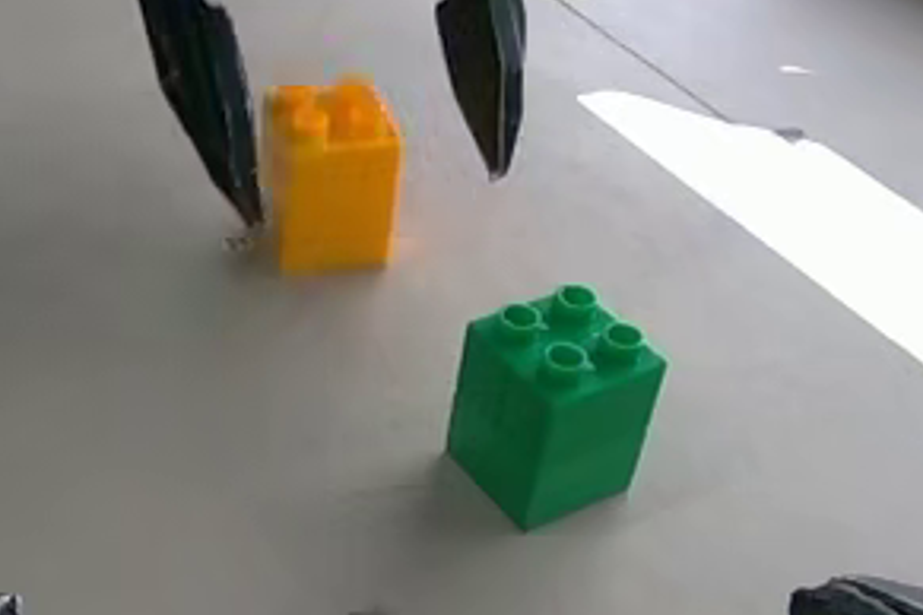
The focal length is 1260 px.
Input: I'm about to grab the yellow cube. How wide is it (centimeters)?
Output: 3.3 cm
Input: What's the distance from my viewpoint to the yellow cube (centimeters)?
Output: 31.6 cm
